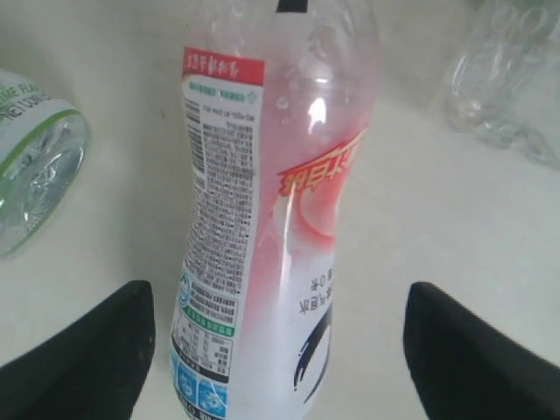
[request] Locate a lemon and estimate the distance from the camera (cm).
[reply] Not in the image.
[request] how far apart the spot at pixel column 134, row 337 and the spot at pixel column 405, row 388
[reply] Around 17.7 centimeters.
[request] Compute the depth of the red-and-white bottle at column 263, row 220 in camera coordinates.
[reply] Around 13.7 centimeters.
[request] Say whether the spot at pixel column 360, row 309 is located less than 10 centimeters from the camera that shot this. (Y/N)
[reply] N.
